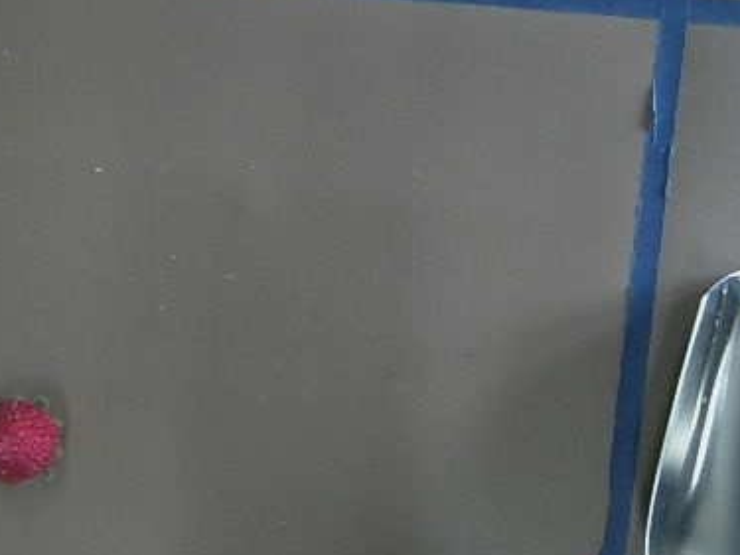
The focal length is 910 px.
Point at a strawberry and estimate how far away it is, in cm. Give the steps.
Pixel: (14, 439)
Endpoints: (16, 399), (16, 482)
Size in the image = 482 - 399 = 83 px
Real size: about 3.1 cm
Depth = focal length * real size / size in the image = 910 * 3.1 / 83 = 34.0 cm
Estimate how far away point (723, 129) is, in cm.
33.7
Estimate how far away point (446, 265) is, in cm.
34.6
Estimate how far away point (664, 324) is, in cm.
34.0
